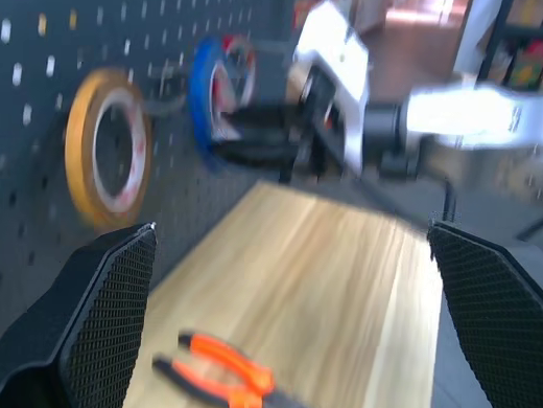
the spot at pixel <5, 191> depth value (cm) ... 20.9
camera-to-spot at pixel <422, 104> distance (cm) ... 29.6
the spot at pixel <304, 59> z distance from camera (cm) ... 27.5
